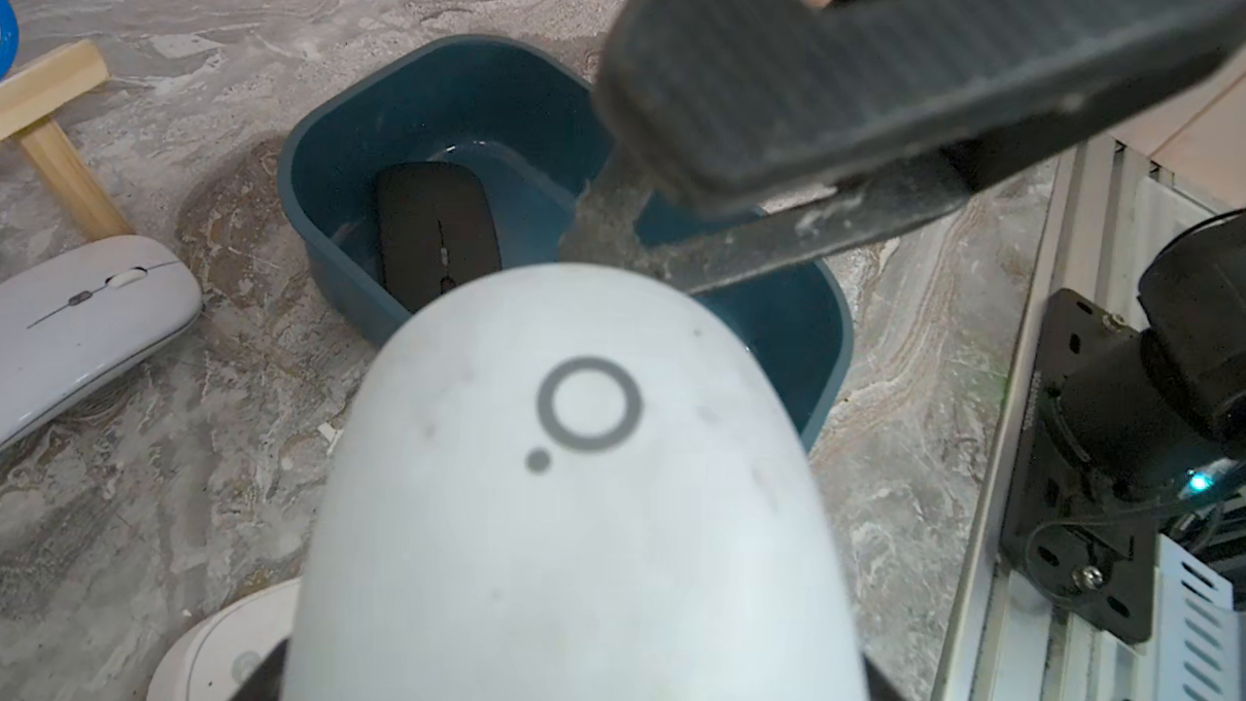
The white mouse at column 70, row 322 or the grey logo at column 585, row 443: which is more compact in the real world?
Answer: the grey logo
The grey logo: which way does the white mouse at column 70, row 322 have to move to get there, right or left?
Answer: right
To reach the grey logo in this image, which way should the slim black mouse at column 434, row 215 go vertically?
Answer: down
Horizontally in the image, is the white mouse at column 70, row 322 on the left or the right of the slim black mouse at column 434, row 215?
Answer: left
Down or up in the picture: which way must the white mouse at column 70, row 322 go to end up at the slim black mouse at column 434, row 215?
Answer: up
Tell me: is the grey logo closer to or farther from the camera than the white mouse at column 70, row 322?
Answer: closer
Relative to the camera, is the grey logo closer or farther than the slim black mouse at column 434, row 215?
Answer: closer
